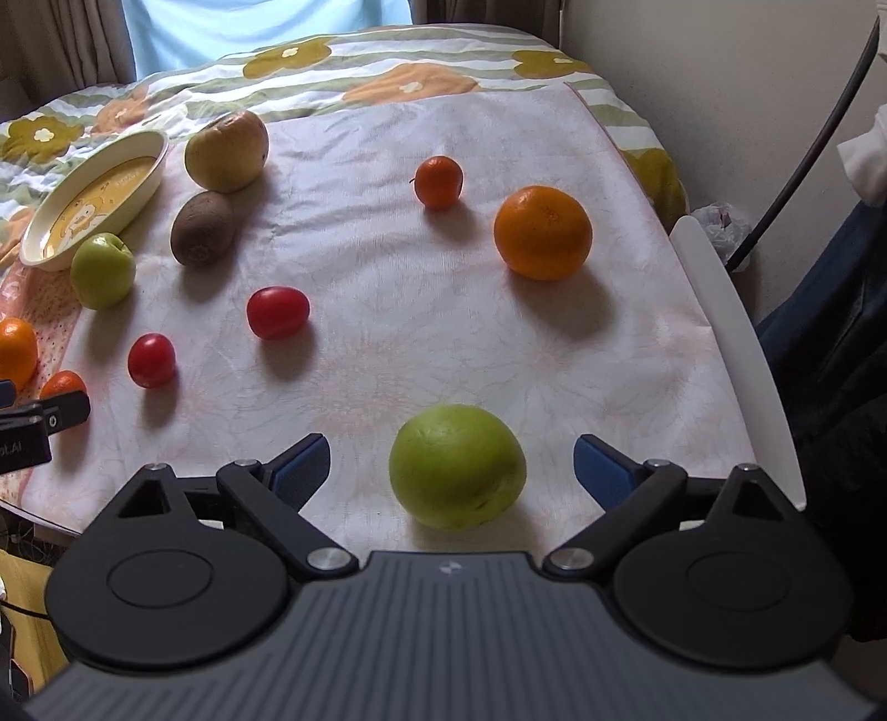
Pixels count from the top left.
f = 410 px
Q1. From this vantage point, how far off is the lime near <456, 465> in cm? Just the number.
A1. 14.4

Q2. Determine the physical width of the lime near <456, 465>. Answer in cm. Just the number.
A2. 5.3

